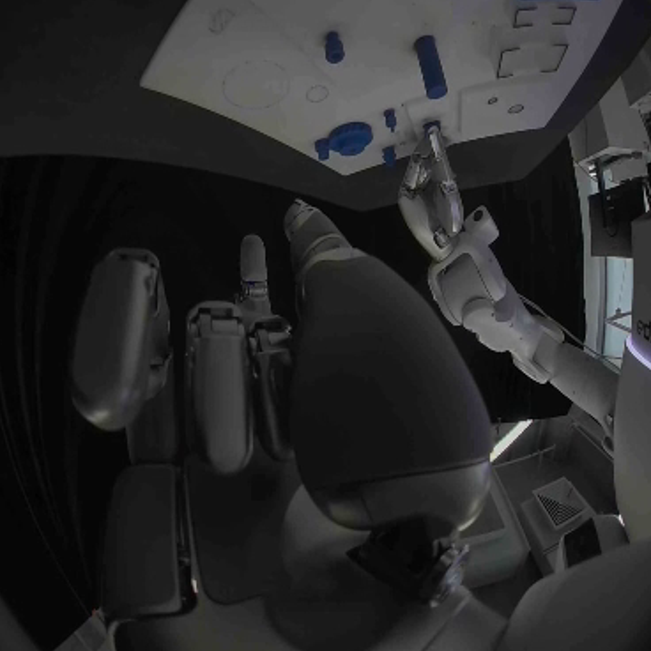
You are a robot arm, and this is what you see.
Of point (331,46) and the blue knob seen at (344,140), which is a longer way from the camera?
Probably the blue knob seen at (344,140).
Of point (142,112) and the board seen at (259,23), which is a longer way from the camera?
Probably point (142,112).
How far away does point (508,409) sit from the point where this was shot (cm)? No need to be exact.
About 110cm from the camera.
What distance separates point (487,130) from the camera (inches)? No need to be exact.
I'd estimate 10in.
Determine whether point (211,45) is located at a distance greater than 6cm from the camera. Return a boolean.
true
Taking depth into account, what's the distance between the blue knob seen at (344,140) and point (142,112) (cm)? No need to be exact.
Around 24cm, point to point.
